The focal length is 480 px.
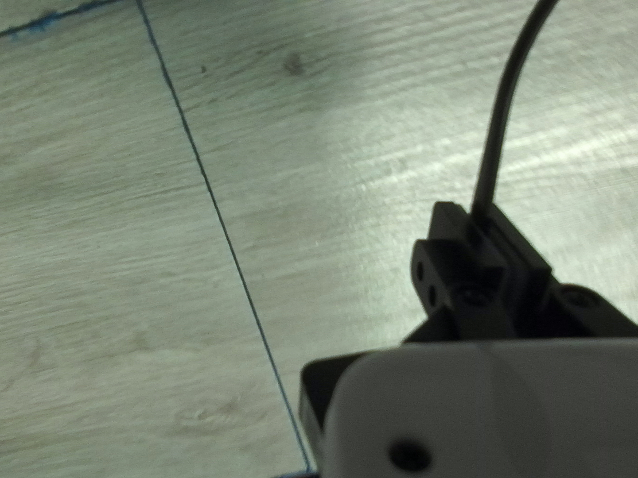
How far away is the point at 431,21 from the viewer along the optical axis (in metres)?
0.190

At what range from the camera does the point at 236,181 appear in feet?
0.690

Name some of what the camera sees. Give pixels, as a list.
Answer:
- utensil [497, 123]

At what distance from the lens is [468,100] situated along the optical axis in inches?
8.21

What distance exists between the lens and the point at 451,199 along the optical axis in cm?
23.3

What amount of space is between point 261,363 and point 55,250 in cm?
12.6

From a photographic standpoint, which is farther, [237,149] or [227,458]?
[227,458]

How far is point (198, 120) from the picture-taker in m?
0.194

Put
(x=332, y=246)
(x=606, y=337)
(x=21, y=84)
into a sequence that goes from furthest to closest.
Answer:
(x=332, y=246), (x=21, y=84), (x=606, y=337)

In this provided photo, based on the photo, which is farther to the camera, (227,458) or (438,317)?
(227,458)

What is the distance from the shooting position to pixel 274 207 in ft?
0.722

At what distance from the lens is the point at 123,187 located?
0.668ft

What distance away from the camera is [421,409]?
0.073m

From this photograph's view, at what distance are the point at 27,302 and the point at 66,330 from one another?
25mm

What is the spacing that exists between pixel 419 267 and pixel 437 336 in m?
0.042

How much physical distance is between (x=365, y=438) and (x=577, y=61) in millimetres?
199

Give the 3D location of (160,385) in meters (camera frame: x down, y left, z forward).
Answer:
(0.085, 0.092, 0.268)

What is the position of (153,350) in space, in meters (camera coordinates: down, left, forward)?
(0.061, 0.091, 0.254)
